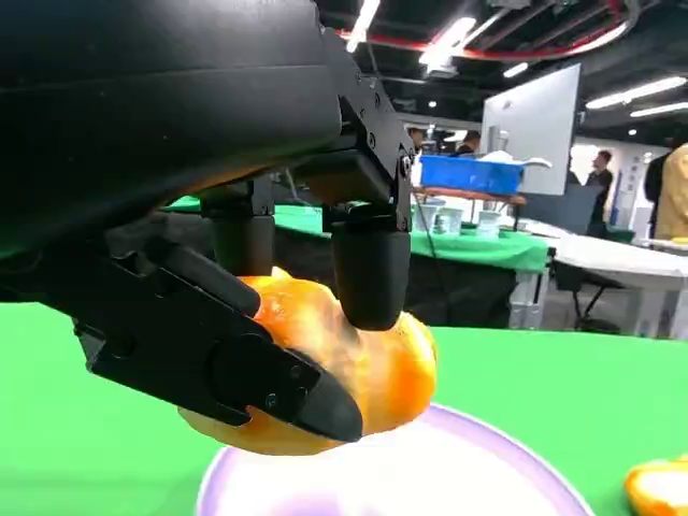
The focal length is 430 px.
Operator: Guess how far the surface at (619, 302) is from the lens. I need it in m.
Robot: roughly 3.20 m
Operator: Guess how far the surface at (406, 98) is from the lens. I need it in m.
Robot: roughly 5.89 m
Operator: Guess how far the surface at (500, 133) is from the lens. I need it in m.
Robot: roughly 1.50 m
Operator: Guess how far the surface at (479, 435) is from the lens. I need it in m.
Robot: roughly 0.28 m
